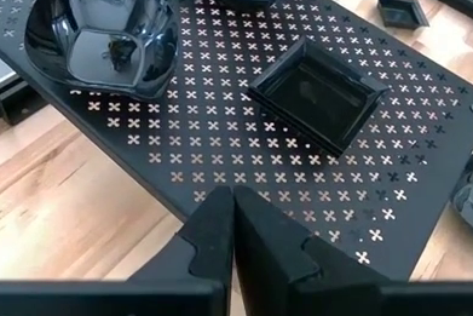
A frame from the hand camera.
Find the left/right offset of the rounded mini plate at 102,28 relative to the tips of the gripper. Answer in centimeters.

left 7.2

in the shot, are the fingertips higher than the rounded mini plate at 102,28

no

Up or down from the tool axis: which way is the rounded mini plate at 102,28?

up

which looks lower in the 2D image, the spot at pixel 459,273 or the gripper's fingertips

the spot at pixel 459,273

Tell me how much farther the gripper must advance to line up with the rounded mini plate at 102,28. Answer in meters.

0.161

